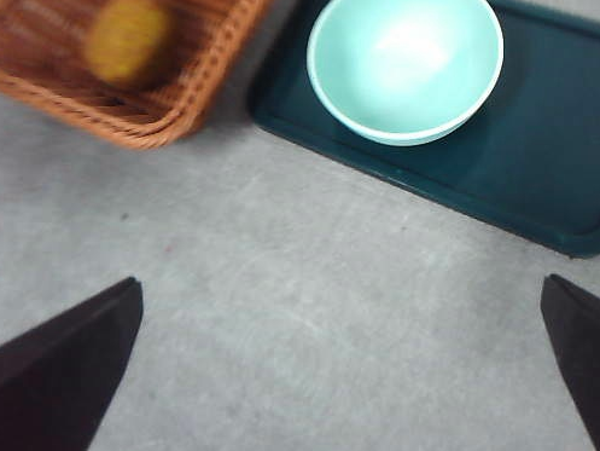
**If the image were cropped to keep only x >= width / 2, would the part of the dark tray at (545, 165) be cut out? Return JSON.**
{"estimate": "no"}

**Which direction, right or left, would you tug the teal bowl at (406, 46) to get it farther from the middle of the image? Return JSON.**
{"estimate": "right"}

